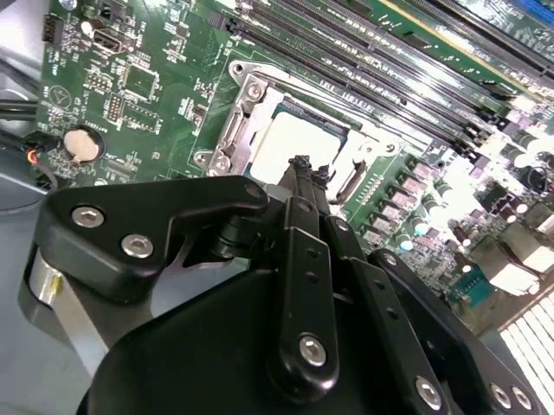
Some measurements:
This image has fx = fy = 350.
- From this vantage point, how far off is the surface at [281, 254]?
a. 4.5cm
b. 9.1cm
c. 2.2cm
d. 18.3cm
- b
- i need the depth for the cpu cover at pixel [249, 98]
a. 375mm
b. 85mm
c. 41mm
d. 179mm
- d
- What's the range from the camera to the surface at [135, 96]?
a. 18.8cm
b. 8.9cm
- a
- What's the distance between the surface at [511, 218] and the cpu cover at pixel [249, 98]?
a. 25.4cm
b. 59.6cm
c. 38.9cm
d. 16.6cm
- d
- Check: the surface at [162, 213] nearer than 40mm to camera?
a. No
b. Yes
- a
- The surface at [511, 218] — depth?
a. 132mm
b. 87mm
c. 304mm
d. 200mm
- d
